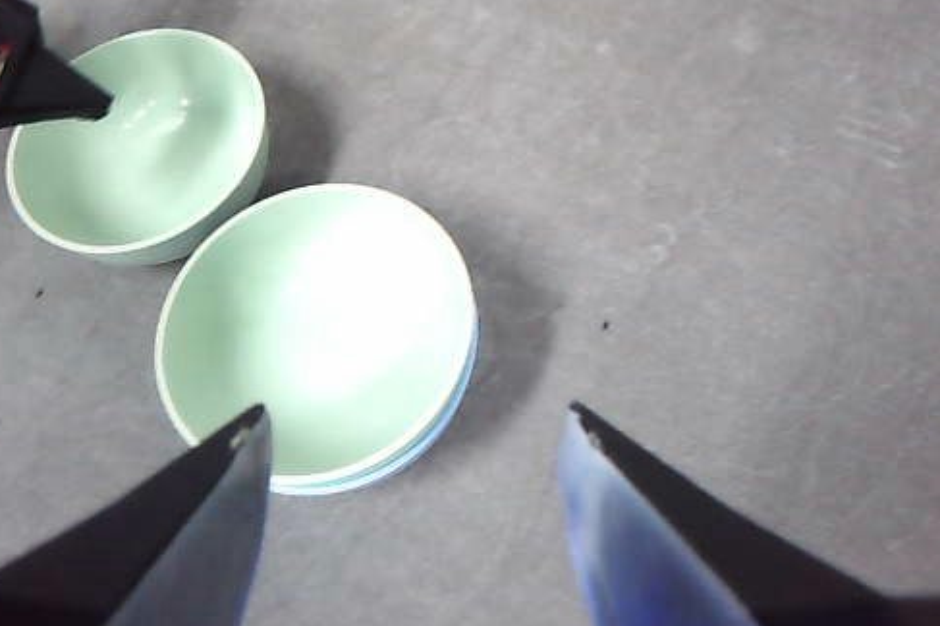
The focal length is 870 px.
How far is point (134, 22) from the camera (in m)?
0.56
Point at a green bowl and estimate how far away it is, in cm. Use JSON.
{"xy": [126, 188], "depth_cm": 48.2}
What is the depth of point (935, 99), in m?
0.44
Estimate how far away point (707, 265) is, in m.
0.42
